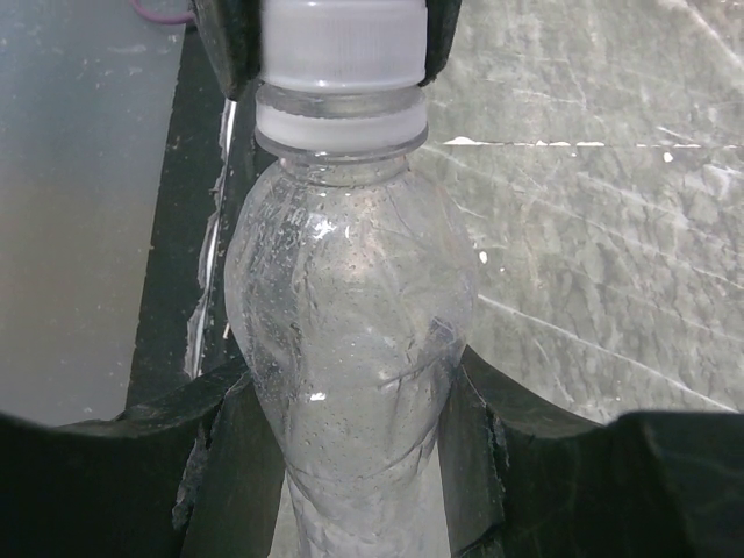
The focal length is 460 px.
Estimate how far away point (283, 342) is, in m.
0.087
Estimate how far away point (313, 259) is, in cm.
8.2
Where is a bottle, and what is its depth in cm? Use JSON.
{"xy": [350, 266], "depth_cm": 8.2}
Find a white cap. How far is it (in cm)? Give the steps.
Pixel: (323, 45)
Edges: (262, 46), (426, 46)
Span in the image = 426 - 262 = 164 px
Physical span ~ 2.6 cm
Distance from the camera = focal length * physical span / span in the image = 460 * 2.6 / 164 = 7.3 cm
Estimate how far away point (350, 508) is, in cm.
11.0
